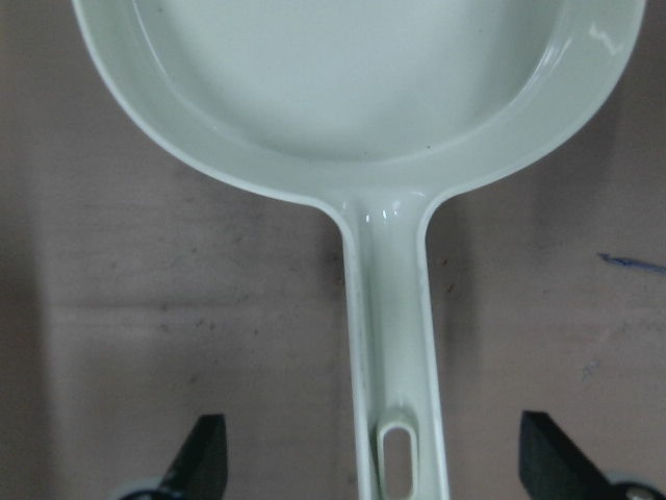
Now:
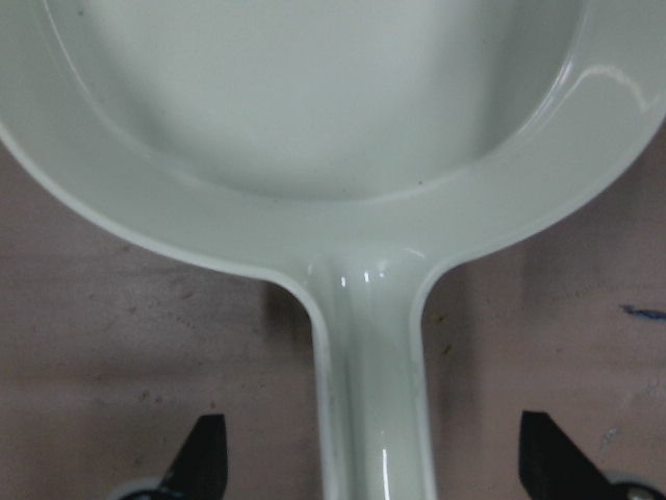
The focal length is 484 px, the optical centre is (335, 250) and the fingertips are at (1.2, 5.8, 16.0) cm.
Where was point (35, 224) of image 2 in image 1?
[119, 179]
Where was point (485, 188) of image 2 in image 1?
[480, 148]
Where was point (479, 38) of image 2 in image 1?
[476, 28]
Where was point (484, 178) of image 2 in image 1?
[480, 141]
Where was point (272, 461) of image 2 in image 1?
[303, 382]
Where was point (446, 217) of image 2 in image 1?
[448, 169]
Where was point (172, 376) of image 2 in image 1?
[223, 307]
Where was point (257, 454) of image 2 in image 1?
[291, 375]
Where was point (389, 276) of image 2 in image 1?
[401, 209]
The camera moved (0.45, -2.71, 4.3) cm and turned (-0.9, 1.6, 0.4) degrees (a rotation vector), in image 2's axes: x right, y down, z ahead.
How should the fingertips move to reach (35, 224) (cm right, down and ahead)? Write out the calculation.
In image 1: (119, 179)
Lens distortion: small
Corrected for the turn = (119, 179) rotated by (0.9, -1.6, -0.4) degrees = (102, 172)
Parallax in x = 102 − 35 = 67 px
Pixels from centre = 102 − 335 = -233 px
Depth = (focal length × move right − pixels from centre × move ahead) / parallax = (484 × 0.45 − (-233) × 4.3) / 67 = (217.8 − (-1001.9)) / 67 = 1219.7 / 67 = 18.2 cm
Right of the camera = (x − centre x) × depth / focal length = (35 − 335) × 18.2 / 484 = -11.3 cm
Down from the camera = (y − centre y) × depth / focal length = (224 − 250) × 18.2 / 484 = -1.0 cm
Offset = (right, down, depth) − fingertips = (-11.3, -1.0, 18.2) − (1.2, 5.8, 16.0) = (-12.5, -6.8, 2.2) cm
Between the fingers? no
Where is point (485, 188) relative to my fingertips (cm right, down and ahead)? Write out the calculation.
In image 1: (480, 148)
Lens distortion: small
Corrected for the turn = (480, 148) rotated by (0.9, -1.6, -0.4) degrees = (465, 140)
Parallax in y = 140 − 188 = -48 px
Pixels from centre = 140 − 250 = -110 px
Depth = (focal length × move down − pixels from centre × move ahead) / parallax = (484 × (-2.71) − (-110) × 4.3) / (-48) = (-1311.64 − (-473)) / (-48) = -838.64 / (-48) = 17.5 cm
Right of the camera = (x − centre x) × depth / focal length = (485 − 335) × 17.5 / 484 = 5.4 cm
Down from the camera = (y − centre y) × depth / focal length = (188 − 250) × 17.5 / 484 = -2.2 cm
Offset = (right, down, depth) − fingertips = (5.4, -2.2, 17.5) − (1.2, 5.8, 16.0) = (4.2, -8.0, 1.5) cm
Between the fingers? no
